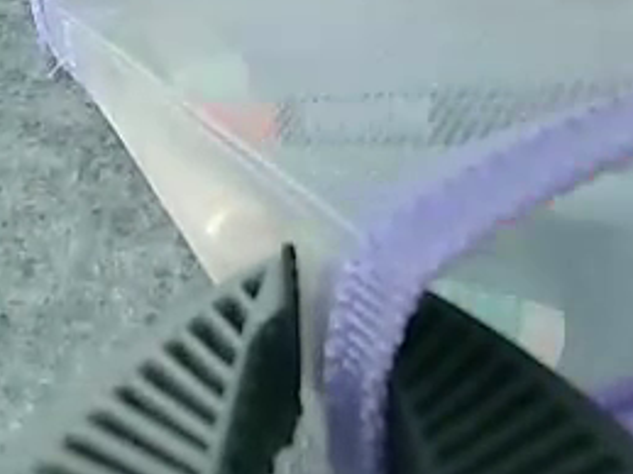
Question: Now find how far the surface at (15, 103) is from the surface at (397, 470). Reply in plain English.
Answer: My estimate is 21.4cm.

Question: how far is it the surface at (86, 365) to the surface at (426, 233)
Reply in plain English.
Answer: Best guess: 19.6cm.

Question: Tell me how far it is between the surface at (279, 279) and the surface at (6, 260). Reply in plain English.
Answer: That's roughly 17.8cm.

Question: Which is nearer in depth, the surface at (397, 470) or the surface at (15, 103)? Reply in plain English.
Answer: It looks like the surface at (397, 470) is nearer.

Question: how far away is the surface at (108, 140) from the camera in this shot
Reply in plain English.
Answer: 30.1cm, roughly.

